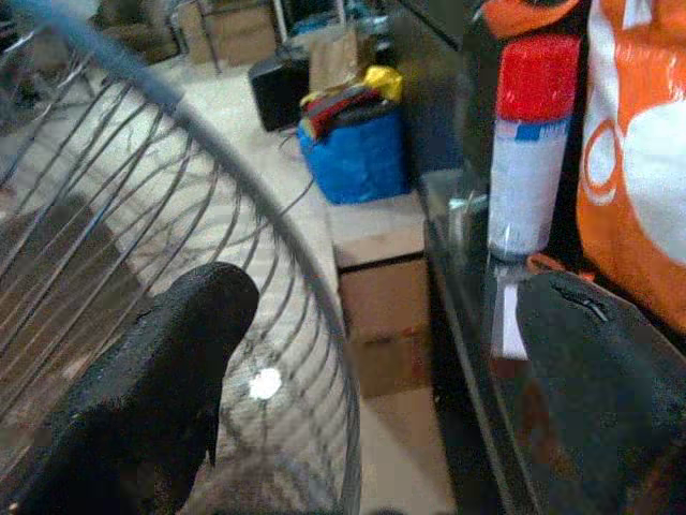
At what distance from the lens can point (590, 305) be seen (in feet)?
0.255

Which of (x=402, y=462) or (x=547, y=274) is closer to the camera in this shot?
(x=547, y=274)

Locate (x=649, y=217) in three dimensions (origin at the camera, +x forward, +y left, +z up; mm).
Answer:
(252, -176, 24)

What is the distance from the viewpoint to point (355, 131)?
1034 millimetres

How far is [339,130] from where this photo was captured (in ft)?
3.424

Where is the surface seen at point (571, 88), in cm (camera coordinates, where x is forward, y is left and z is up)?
(27.5, -14.3, 10.8)

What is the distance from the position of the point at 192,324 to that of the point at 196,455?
0.073 feet

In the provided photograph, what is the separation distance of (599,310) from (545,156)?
0.265 metres

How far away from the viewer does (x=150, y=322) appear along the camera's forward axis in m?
0.073

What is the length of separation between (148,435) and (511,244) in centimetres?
34.3

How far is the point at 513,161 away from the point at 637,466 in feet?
0.941

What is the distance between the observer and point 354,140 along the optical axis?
1046mm

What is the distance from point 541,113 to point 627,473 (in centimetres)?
27.5

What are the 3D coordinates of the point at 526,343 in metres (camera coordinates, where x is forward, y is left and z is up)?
(0.098, -0.041, -0.019)

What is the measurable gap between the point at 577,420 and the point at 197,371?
0.222ft

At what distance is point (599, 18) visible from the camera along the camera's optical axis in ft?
0.817

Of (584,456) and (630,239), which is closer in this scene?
(584,456)

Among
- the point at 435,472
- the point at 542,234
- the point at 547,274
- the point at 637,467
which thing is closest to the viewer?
the point at 637,467

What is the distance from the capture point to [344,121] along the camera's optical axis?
1049mm

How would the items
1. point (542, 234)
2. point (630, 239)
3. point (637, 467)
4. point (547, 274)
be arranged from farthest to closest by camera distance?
point (542, 234) > point (630, 239) > point (547, 274) > point (637, 467)

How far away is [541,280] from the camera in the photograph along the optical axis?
3.67 inches

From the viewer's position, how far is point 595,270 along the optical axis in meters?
0.318

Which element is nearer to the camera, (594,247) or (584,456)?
(584,456)
